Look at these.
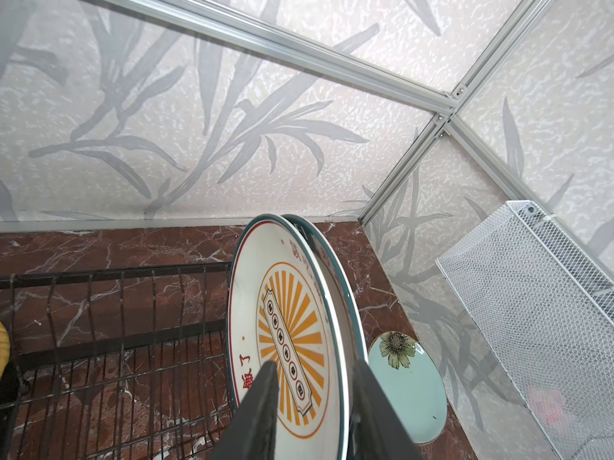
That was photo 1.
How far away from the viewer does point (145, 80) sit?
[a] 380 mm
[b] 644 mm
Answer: a
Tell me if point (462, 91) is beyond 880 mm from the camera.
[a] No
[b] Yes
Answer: a
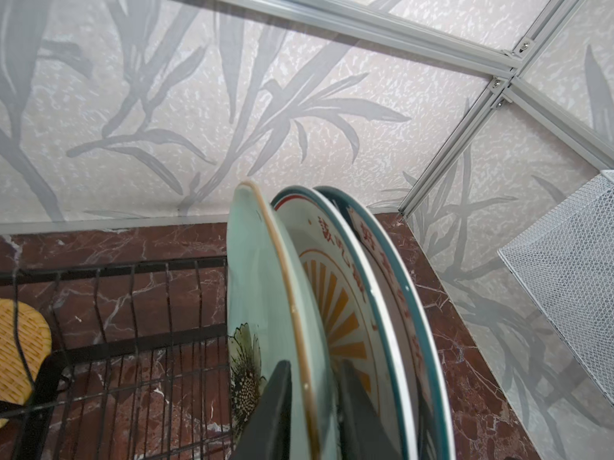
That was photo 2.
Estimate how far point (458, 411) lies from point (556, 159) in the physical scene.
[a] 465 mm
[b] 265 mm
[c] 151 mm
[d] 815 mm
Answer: a
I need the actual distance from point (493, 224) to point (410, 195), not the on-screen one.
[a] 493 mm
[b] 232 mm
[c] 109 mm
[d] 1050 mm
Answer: b
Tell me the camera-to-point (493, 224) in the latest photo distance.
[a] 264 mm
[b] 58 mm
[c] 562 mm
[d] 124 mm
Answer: c
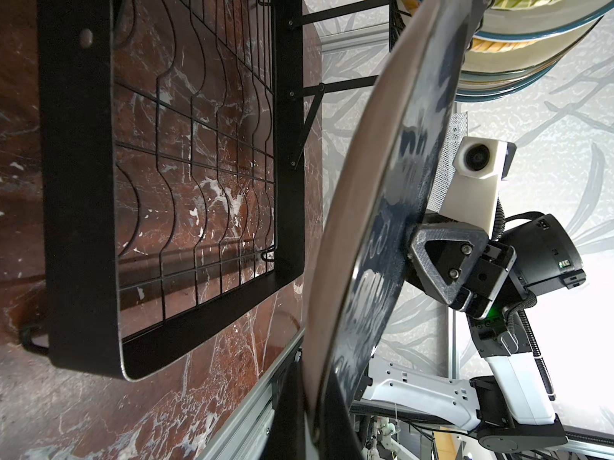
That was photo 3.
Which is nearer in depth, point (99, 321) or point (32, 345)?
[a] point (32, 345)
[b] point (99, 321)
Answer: b
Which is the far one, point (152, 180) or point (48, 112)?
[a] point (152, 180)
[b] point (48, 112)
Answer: a
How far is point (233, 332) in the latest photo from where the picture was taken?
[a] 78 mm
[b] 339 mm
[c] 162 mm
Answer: b
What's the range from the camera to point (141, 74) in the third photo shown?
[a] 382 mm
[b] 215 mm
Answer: b
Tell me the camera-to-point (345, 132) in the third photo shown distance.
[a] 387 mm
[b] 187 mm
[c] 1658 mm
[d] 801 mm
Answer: d
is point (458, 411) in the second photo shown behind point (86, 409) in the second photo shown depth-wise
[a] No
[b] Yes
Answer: b
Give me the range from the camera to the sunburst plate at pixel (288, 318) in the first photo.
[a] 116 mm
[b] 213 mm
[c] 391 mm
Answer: b
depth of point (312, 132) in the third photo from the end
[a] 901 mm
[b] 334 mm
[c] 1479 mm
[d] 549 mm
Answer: d
